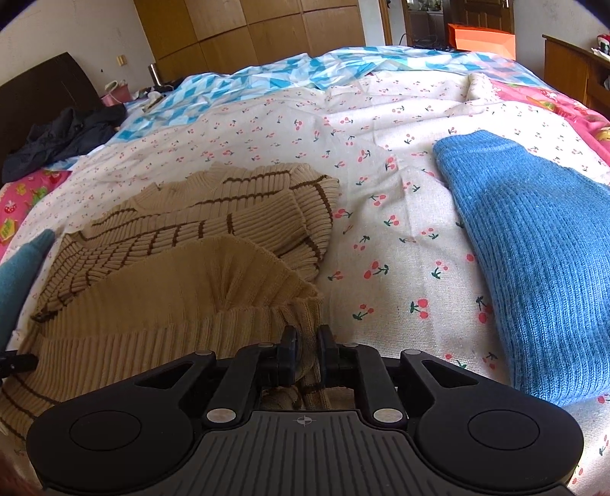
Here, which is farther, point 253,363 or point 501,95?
point 501,95

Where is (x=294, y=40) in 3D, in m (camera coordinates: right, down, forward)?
(-0.081, -1.687, 1.676)

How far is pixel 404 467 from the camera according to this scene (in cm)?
4.0

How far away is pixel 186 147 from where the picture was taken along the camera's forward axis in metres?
0.433

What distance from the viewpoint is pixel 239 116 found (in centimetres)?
43.5

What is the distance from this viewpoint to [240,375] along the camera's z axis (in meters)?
0.074

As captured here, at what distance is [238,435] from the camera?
5.0cm

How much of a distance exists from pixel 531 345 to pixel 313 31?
2.343 metres

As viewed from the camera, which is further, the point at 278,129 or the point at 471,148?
the point at 278,129

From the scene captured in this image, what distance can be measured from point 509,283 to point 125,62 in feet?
7.938

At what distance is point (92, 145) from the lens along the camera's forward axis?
27.54 inches

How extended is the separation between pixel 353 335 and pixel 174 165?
39.8 cm

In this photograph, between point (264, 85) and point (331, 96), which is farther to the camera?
point (264, 85)

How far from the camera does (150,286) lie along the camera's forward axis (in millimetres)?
183

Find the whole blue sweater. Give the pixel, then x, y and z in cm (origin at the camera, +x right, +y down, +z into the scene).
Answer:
(534,244), at (13.0, -1.1, 12.3)

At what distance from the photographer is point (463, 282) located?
0.540ft

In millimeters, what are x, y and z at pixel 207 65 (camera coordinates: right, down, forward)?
(-796, -1605, 1805)

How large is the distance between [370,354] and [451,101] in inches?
16.36
